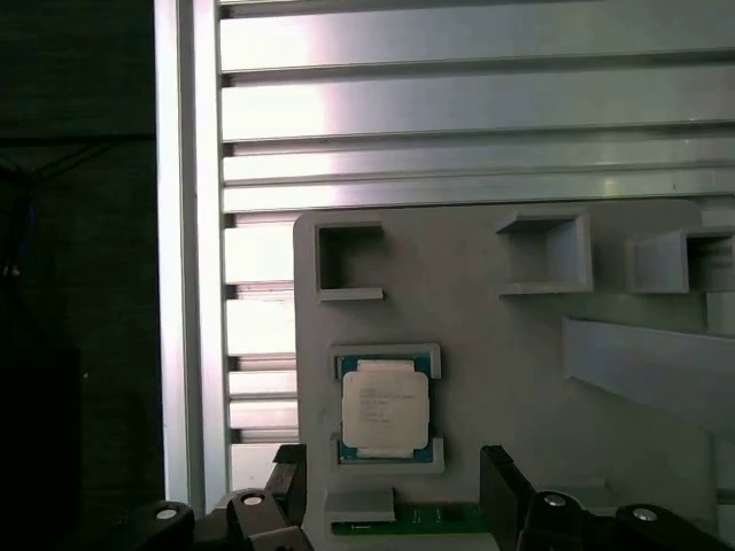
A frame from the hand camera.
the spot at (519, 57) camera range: 25 cm
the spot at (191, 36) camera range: 26 cm
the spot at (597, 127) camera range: 25 cm
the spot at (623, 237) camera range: 24 cm
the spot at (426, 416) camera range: 23 cm
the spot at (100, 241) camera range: 112 cm
